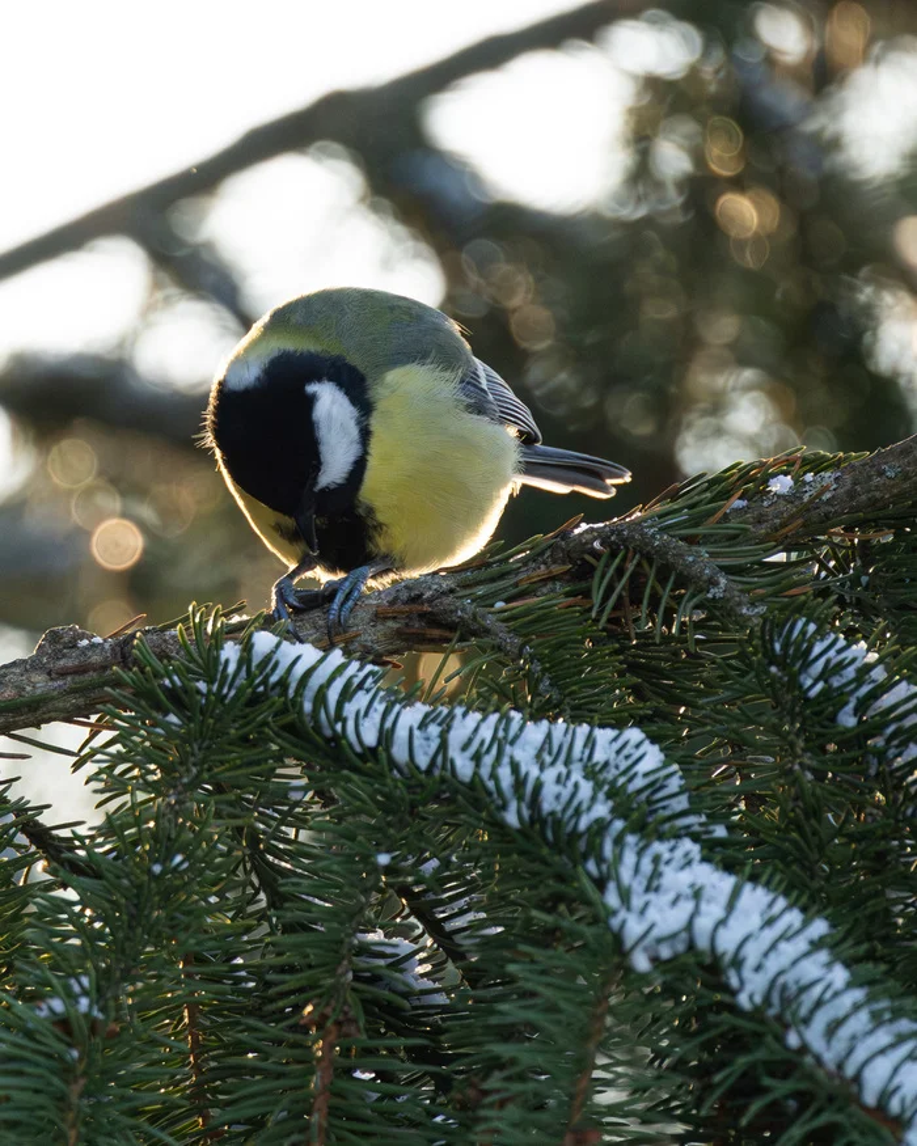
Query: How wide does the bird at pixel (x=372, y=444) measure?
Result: 7.4 cm, roughly.
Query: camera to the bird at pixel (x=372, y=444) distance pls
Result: Roughly 35.9 cm from the viewpoint.
